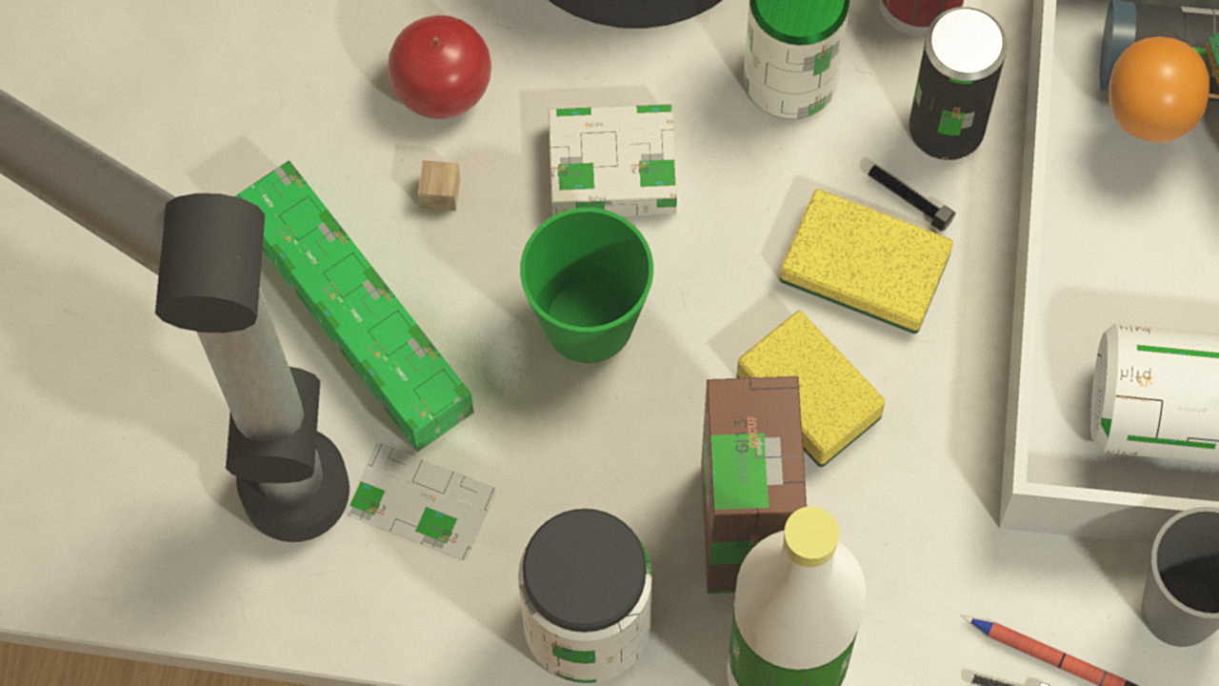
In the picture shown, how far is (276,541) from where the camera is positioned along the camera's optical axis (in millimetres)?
1966

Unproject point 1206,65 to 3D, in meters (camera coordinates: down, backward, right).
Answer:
(-0.187, -2.020, 0.402)

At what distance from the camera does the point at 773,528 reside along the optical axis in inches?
71.71

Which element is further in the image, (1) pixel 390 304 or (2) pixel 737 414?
(1) pixel 390 304

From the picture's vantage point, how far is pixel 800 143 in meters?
2.065

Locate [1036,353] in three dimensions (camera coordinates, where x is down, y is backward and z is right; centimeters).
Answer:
(0.7, -200.5, 28.6)

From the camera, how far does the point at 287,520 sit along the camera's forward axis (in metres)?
1.934

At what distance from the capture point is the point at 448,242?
204.1 centimetres

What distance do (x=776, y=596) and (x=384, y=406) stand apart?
0.380 meters

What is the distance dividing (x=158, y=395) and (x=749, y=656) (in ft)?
1.514

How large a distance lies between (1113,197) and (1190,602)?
0.946ft

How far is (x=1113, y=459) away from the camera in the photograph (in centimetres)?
197.9

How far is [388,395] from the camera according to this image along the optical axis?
6.429 feet

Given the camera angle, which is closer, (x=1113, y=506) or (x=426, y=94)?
(x=1113, y=506)

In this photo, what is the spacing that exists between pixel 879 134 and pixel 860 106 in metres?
0.025

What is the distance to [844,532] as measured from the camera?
1.965 meters
